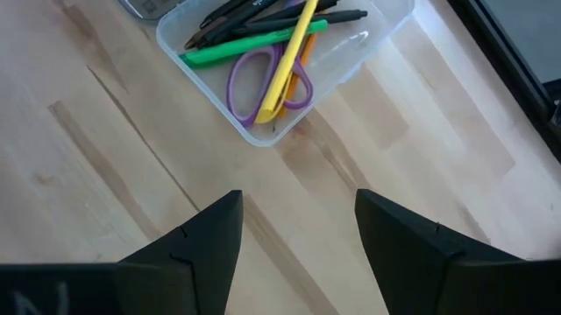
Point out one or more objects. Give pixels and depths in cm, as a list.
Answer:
- green marker (255, 44): 25.4 cm
- yellow marker (289, 61): 25.1 cm

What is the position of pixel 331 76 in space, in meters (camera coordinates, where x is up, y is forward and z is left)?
(0.082, 0.288, -0.054)

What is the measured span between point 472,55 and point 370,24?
0.439ft

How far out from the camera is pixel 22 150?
223 millimetres

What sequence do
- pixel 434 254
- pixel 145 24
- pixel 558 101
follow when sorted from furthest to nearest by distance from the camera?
pixel 558 101 → pixel 145 24 → pixel 434 254

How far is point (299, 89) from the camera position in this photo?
27.8 cm

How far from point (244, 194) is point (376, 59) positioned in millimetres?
197

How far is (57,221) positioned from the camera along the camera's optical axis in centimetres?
22.3

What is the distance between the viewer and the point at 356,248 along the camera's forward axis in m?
0.274

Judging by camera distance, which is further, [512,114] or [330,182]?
[512,114]

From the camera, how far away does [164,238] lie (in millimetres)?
67

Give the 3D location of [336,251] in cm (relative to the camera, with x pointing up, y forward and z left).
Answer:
(-8.9, 26.9, -5.4)

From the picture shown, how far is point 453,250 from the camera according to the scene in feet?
0.206

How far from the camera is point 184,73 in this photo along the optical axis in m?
0.256

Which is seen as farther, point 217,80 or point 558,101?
point 558,101

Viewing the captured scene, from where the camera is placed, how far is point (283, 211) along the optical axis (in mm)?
262

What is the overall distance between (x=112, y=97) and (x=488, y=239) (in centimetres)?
40.1

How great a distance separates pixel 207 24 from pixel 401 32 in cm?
20.8
